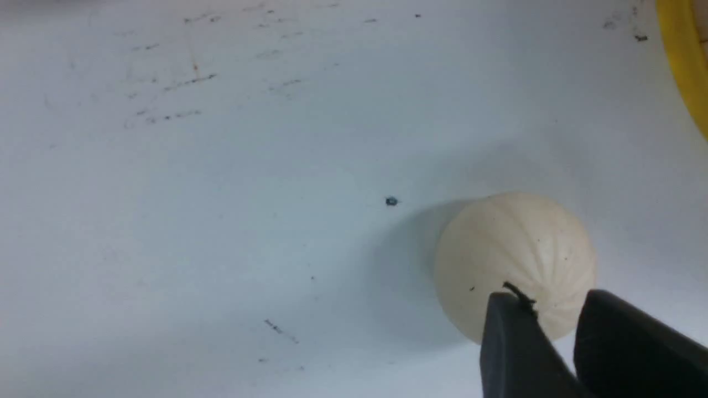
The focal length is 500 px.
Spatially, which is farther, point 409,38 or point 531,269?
point 409,38

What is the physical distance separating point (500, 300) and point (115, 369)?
14.4 centimetres

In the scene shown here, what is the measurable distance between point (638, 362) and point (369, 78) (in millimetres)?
119

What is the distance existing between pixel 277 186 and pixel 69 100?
74 millimetres

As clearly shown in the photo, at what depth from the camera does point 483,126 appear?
17.9cm

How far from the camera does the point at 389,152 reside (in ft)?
0.582

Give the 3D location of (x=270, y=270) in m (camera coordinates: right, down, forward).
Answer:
(-0.031, 0.023, 0.180)

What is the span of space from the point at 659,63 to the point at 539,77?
0.044 metres

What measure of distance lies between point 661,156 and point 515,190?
5.6 centimetres

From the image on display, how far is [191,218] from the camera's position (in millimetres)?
176

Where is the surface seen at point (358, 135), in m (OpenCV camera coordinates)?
(0.000, -0.025, 0.176)

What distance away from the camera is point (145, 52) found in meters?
0.168

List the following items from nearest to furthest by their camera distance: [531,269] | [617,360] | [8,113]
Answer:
[617,360] → [531,269] → [8,113]

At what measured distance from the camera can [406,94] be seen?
0.575 feet

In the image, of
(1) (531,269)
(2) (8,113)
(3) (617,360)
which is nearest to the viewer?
(3) (617,360)

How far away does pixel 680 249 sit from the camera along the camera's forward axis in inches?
7.49

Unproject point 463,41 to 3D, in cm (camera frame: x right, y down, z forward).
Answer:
(3.7, -5.7, 17.4)

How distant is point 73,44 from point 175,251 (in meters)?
0.076

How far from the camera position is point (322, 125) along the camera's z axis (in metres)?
0.174

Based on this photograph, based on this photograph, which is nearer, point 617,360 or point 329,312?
point 617,360

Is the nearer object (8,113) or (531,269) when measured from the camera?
(531,269)

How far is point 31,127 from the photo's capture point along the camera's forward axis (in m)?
0.168

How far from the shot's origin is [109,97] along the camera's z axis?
16.9cm
